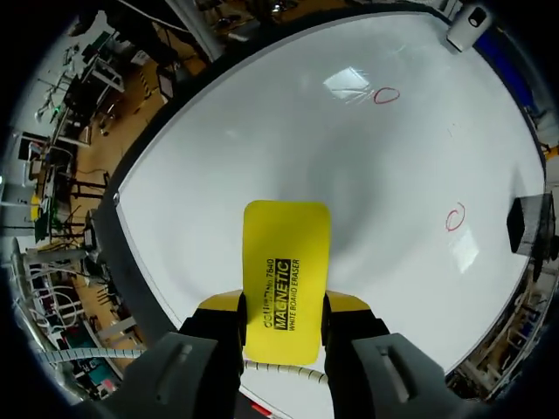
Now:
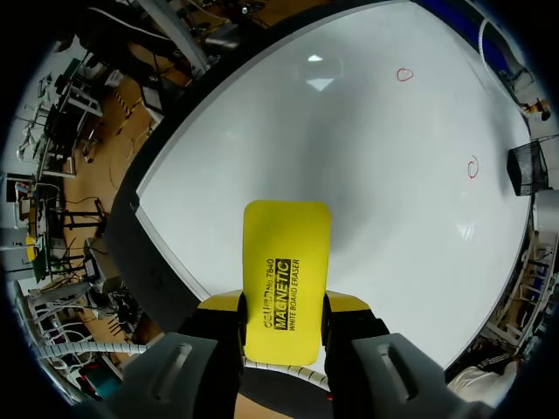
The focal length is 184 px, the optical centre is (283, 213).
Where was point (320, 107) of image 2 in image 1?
[265, 134]
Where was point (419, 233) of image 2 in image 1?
[351, 287]
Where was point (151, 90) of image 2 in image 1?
[165, 79]
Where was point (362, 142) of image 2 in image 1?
[300, 177]
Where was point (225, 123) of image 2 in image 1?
[183, 143]
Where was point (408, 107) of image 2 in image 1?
[377, 136]
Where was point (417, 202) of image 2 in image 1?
[356, 254]
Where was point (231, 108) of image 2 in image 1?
[190, 128]
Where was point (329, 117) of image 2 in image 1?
[271, 145]
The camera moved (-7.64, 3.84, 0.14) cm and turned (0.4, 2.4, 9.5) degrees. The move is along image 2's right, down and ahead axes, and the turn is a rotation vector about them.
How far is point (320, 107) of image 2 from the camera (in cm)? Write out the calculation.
Same point in image 1: (265, 134)
Lens distortion: too large to triangulate
Estimated depth ≈ 16.8 cm
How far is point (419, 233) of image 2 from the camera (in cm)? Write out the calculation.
Same point in image 1: (351, 287)
Lens distortion: too large to triangulate
Estimated depth ≈ 15.5 cm
